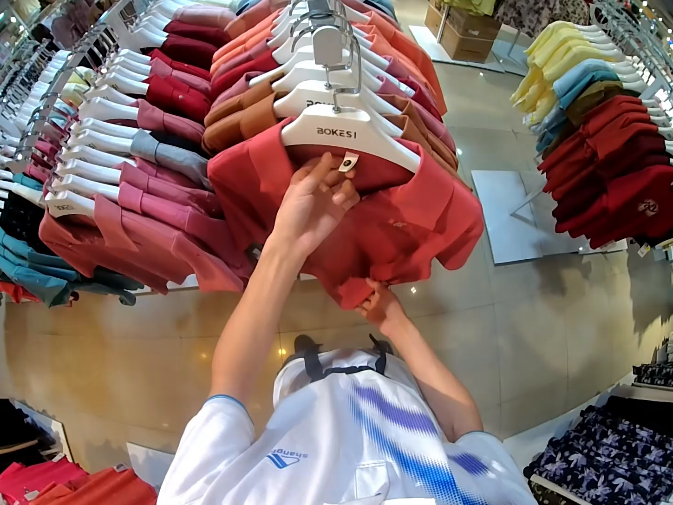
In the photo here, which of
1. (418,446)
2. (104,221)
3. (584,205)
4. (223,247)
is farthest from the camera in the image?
(584,205)

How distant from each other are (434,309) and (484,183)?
0.940 meters

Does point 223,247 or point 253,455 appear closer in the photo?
point 253,455

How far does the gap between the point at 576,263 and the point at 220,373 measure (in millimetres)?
2565

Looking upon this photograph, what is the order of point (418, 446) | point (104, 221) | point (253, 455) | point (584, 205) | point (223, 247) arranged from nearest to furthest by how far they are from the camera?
point (253, 455) < point (418, 446) < point (104, 221) < point (223, 247) < point (584, 205)

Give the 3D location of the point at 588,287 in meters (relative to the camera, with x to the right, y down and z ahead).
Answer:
(2.116, 0.251, 1.683)

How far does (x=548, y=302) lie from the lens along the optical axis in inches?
62.84

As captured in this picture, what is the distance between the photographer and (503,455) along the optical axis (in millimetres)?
256

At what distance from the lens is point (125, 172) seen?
308mm

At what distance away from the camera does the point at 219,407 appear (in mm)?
286

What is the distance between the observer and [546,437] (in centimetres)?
125.4

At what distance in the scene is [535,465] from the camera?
0.817 meters

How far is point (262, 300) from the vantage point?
1.134ft

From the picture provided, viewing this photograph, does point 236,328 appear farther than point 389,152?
Yes

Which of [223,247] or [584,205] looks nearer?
[223,247]

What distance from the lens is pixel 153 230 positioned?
1.063ft

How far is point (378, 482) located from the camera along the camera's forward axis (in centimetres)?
20.4

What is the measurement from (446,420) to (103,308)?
5.988 ft

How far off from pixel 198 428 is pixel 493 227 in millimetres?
1869

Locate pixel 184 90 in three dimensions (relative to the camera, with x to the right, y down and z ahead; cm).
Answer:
(-26.1, -28.8, 38.8)

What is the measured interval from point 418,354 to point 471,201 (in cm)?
28.2

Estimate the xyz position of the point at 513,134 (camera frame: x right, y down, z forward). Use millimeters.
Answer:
(1572, -1068, 2025)

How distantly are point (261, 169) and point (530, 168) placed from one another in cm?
234.0
